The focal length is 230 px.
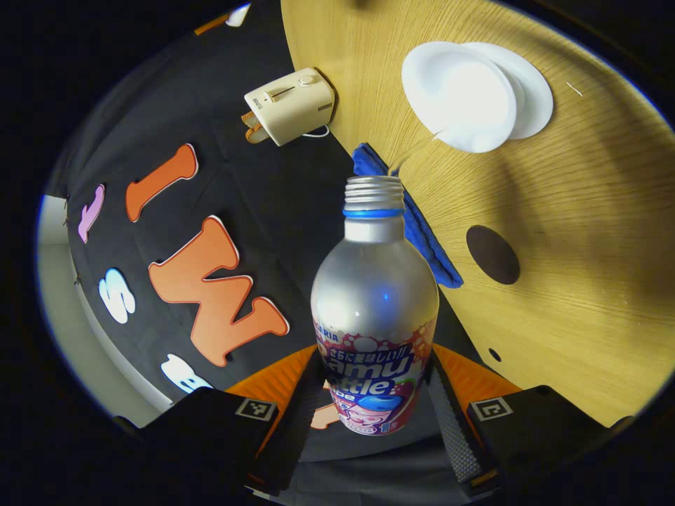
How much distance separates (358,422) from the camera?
107 millimetres

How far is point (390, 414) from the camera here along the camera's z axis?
0.100m

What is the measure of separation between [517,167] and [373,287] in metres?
0.158

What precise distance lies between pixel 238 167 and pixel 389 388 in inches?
25.15

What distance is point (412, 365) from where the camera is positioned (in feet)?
0.304

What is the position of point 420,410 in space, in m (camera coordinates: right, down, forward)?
(0.220, 0.533, 0.474)

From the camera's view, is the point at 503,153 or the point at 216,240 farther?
the point at 216,240

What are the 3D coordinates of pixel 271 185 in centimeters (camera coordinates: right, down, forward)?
(-17.0, -19.0, 52.2)

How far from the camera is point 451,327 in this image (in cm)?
49.7

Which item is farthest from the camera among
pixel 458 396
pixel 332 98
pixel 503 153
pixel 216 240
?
pixel 216 240

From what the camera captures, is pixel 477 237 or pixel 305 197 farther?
pixel 305 197

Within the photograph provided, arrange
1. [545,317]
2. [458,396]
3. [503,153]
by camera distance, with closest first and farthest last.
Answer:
[458,396]
[503,153]
[545,317]

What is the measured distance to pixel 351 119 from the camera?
1.165 ft

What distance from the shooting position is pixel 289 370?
10.5cm

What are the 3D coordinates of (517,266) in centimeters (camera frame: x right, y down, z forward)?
(20.0, 1.6, 19.3)

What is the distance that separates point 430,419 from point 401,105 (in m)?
0.865

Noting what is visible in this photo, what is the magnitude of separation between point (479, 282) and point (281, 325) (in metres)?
0.418

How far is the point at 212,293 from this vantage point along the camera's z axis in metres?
0.480

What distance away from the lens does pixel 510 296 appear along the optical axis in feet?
0.789

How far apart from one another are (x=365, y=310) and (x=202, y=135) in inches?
26.87

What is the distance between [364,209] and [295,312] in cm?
44.3

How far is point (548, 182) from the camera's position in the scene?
0.324ft

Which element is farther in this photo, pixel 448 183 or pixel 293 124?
pixel 293 124
